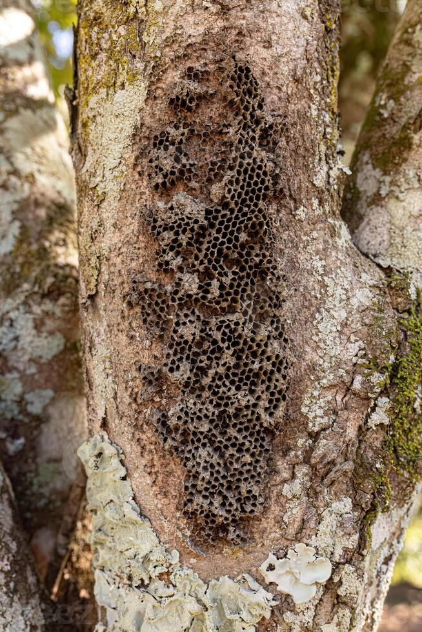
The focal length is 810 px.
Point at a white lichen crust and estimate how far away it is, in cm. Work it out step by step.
Location: (297, 572)
Edge pixels: (261, 572), (330, 572)
Span in pixels = 330 - 261 = 69 px
Actual span ~ 2.9 cm
Depth = focal length * actual span / span in pixels = 810 * 2.9 / 69 = 34.0 cm
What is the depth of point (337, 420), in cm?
34.3
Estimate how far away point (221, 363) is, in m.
0.333
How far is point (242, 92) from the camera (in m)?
0.337
